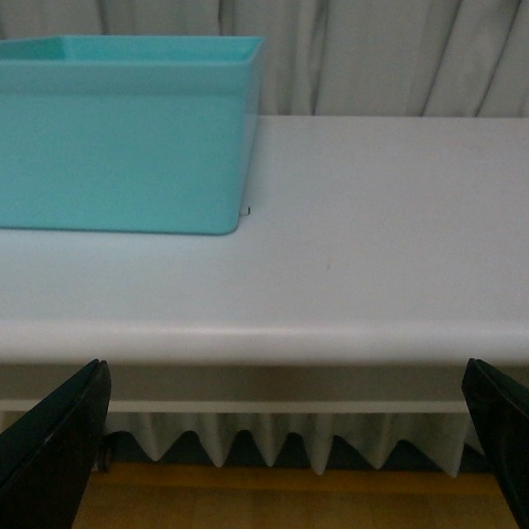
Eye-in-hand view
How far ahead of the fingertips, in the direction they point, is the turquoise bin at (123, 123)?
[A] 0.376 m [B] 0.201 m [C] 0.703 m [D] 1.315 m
B
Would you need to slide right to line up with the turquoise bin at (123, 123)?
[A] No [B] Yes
A
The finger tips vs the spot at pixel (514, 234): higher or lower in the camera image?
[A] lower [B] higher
A
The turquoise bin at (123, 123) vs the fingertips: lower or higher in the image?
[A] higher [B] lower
A
